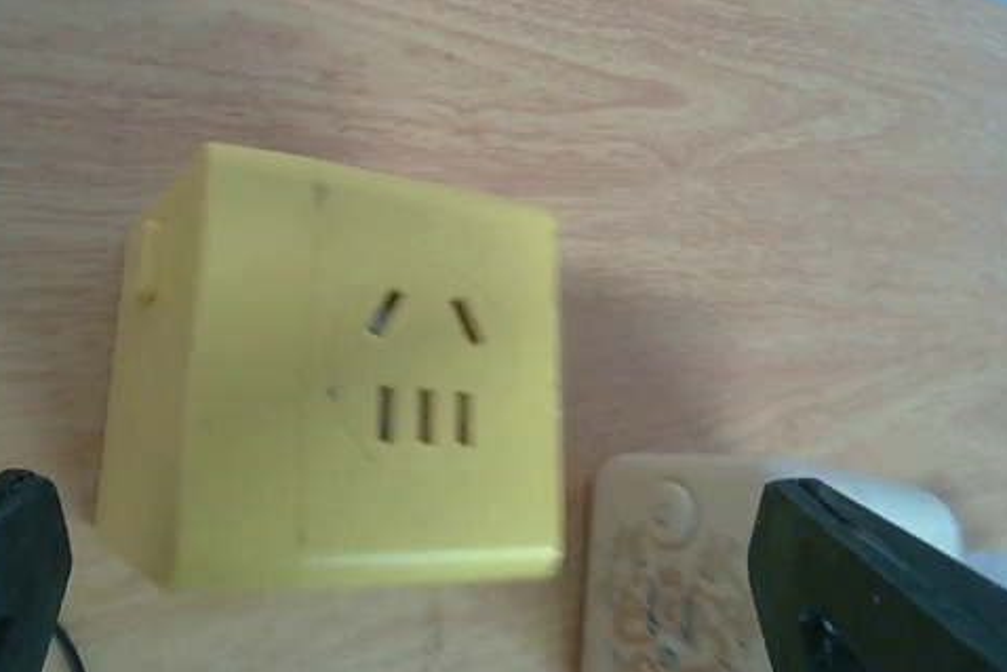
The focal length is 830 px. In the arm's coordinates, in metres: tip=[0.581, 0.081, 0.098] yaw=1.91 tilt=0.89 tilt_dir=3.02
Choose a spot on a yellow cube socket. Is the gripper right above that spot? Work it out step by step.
Yellow cube socket: pixel (333, 413)
Spot straight below the gripper: (353, 516)
Error right in the image ≈ -0.003 m
Error up in the image ≈ 0.013 m
Image right, in the arm's axes = (cos(yaw), sin(yaw)) = (cos(1.91), sin(1.91)) = (-0.333, 0.943)
Image up, in the arm's axes = (-sin(yaw), cos(yaw)) = (-0.943, -0.333)
Move = error right × image right + error up × image up = -0.003 × (-0.333, 0.943) + 0.013 × (-0.943, -0.333) = (-0.011, -0.007) m
Target = tip + move = (0.581, 0.081) + (-0.011, -0.007) = (0.570, 0.074) m
Distance to move = √((-0.011)² + (-0.007)²) = 0.013 m
Lined up (within 0.02 m)? 0.013 < 0.02, so yes
